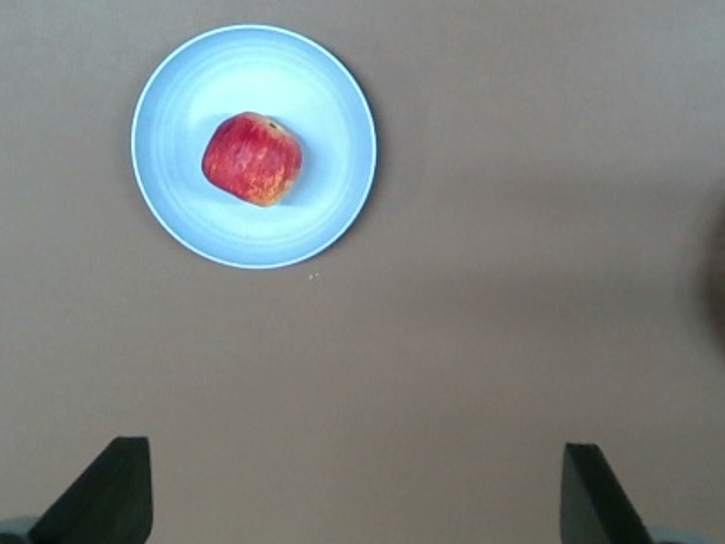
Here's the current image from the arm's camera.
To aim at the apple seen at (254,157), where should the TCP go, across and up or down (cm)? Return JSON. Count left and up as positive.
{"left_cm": 10.0, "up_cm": 7.7}

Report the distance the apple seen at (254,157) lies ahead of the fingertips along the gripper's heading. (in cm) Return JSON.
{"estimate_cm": 36.5}

